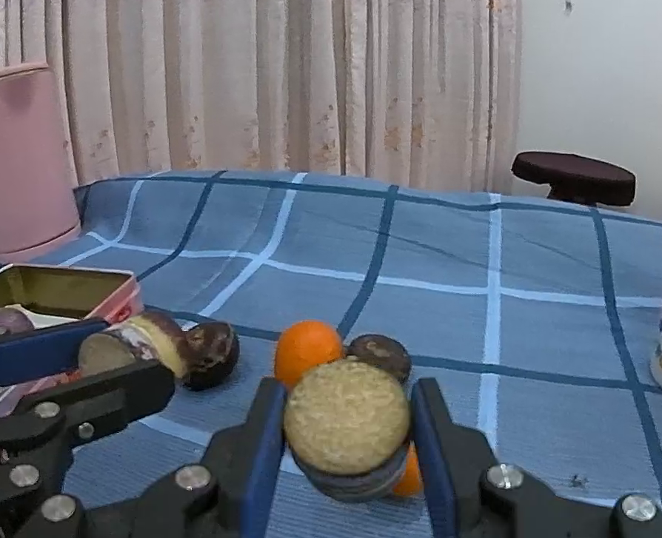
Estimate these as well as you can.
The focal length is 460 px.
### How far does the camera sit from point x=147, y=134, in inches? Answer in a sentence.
Relative to the camera, point x=147, y=134 sits at a depth of 44.1 inches.

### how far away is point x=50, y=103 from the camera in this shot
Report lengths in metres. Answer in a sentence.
Point x=50, y=103 is at a depth of 0.441 metres.

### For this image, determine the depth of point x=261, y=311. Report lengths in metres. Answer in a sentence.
Along the camera's viewing axis, point x=261, y=311 is 0.341 metres out.

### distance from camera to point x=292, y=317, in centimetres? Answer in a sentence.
Measured from the camera, point x=292, y=317 is 33.4 centimetres away.

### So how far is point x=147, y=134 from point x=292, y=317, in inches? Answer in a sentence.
The distance of point x=147, y=134 from point x=292, y=317 is about 39.3 inches.

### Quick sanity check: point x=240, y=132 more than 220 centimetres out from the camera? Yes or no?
no

